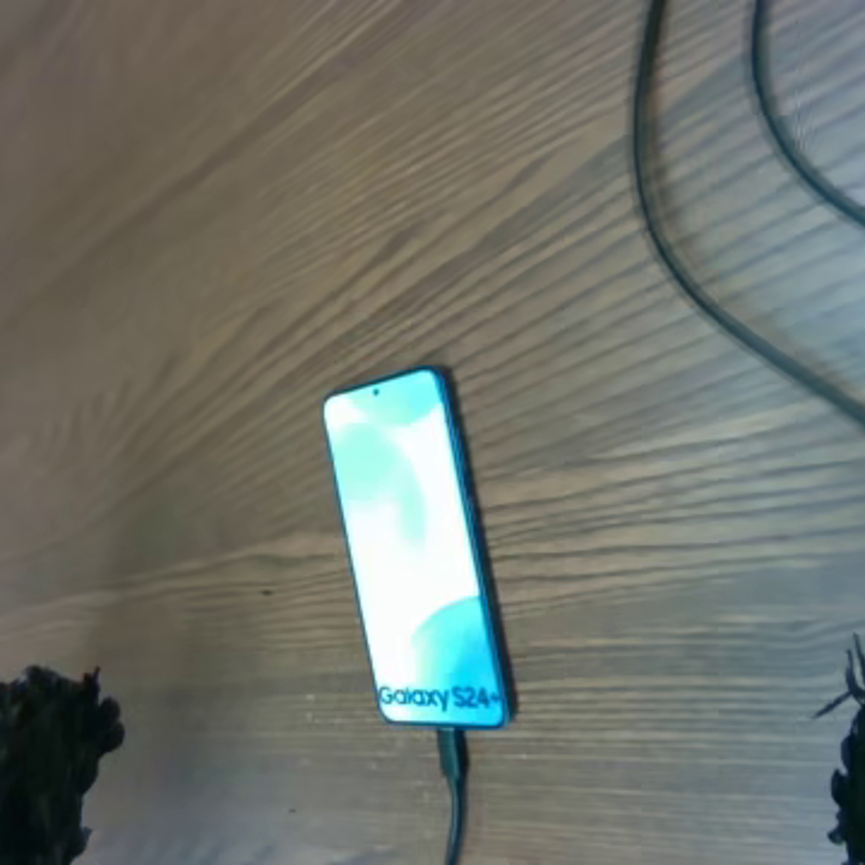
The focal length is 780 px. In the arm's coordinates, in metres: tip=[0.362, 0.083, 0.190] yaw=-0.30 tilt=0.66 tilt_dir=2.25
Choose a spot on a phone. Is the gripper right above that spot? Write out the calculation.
Phone: pixel (395, 433)
Where the gripper would land: (805, 492)
Error right in the image ~ -0.174 m
Error up in the image ~ 0.011 m
Image right, in the arm's axes = (cos(yaw), sin(yaw)) = (cos(-0.30), sin(-0.30)) = (0.955, -0.296)
Image up, in the arm's axes = (-sin(yaw), cos(yaw)) = (0.296, 0.955)
Move = error right * image right + error up * image up = -0.174 * (0.955, -0.296) + 0.011 * (0.296, 0.955) = (-0.163, 0.062) m
New position = tip + move = (0.362, 0.083) + (-0.163, 0.062) = (0.199, 0.145) m
Distance to move = sqrt((-0.163)**2 + 0.062**2) = 0.174 m
Lined up (within 0.02 m)? 0.174 >= 0.02, so no
